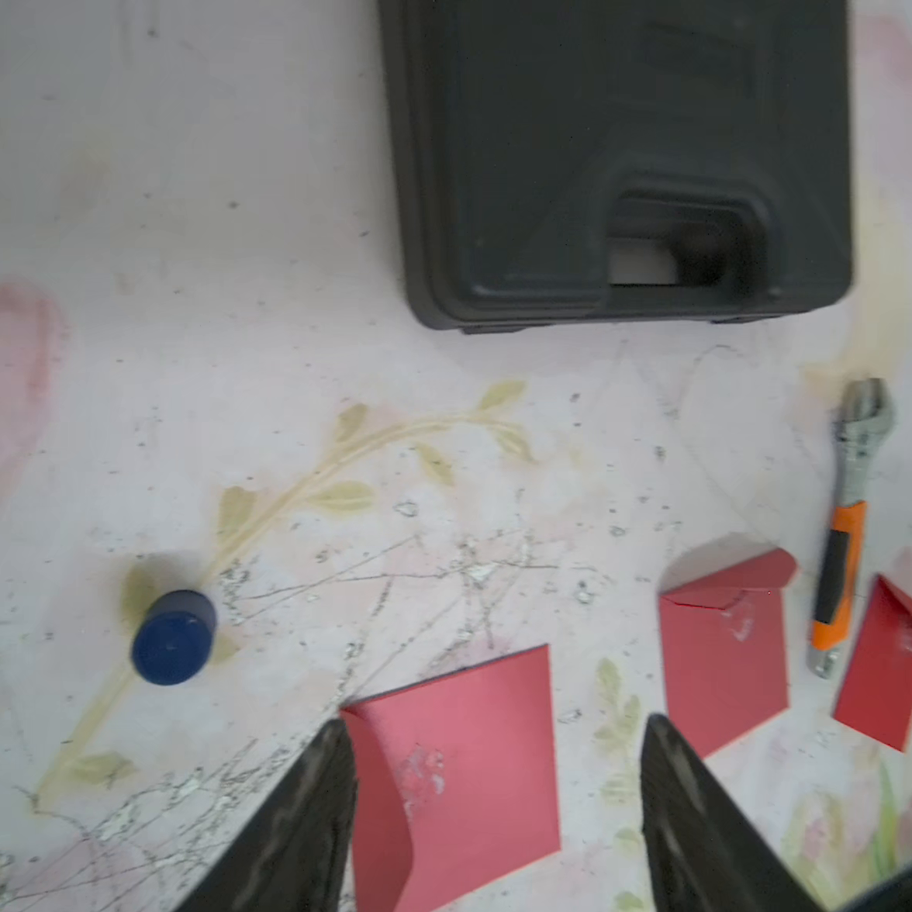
<question>Would you be wrong to say the orange-and-black handle is in neither the centre nor the right of the picture?</question>
<answer>Yes.</answer>
<question>An arrow in the image starts at the orange-and-black handle and ends at the navy cap at (174, 637). Ignoring vertical movement, which way does it point, right or left?</question>
<answer>Left.</answer>
<question>If the gripper and the navy cap at (174, 637) were listed in the camera's left-to-right order, would the navy cap at (174, 637) come last?</question>
<answer>No.</answer>
<question>Suppose both were swapped for identical balls at the same spots. Which ball would appear tinier, the orange-and-black handle or the navy cap at (174, 637)?</question>
<answer>The orange-and-black handle.</answer>
<question>Would the navy cap at (174, 637) lead if the navy cap at (174, 637) and the orange-and-black handle got reeled in toward the camera together?</question>
<answer>Yes.</answer>
